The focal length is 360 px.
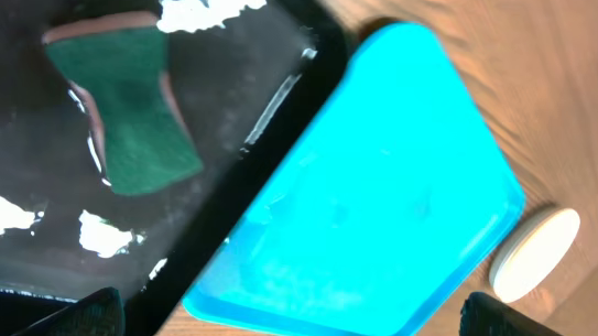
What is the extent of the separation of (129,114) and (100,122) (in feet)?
0.049

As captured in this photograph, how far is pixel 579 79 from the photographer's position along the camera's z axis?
17.47 inches

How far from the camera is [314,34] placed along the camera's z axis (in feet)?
0.799

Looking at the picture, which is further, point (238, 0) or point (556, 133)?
point (556, 133)

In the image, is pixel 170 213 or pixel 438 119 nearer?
pixel 170 213

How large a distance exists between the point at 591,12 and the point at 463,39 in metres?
0.191

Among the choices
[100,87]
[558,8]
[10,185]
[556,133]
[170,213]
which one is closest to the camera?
[100,87]

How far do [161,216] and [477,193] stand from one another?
38.0cm

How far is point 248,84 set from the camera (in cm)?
24.0

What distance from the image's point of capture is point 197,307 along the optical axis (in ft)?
0.991

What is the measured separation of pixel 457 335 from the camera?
0.681m

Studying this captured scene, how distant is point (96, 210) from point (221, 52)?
0.131 m

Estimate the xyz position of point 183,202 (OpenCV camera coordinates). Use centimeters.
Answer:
(-8.4, 2.5, 25.8)

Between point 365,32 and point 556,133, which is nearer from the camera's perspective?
point 365,32

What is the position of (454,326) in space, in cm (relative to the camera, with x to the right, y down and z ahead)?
(28.5, 29.1, 64.8)

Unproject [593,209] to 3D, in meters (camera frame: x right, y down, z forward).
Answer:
(0.574, 0.082, 0.701)

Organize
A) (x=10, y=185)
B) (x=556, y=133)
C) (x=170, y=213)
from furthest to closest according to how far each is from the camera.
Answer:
(x=556, y=133)
(x=170, y=213)
(x=10, y=185)

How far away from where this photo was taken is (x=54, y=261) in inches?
9.13

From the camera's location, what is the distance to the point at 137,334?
25.9 centimetres

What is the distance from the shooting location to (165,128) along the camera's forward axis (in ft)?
0.654

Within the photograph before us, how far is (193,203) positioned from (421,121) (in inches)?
8.63

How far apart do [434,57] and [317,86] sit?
11.6 cm

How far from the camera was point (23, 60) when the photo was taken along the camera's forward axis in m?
0.177
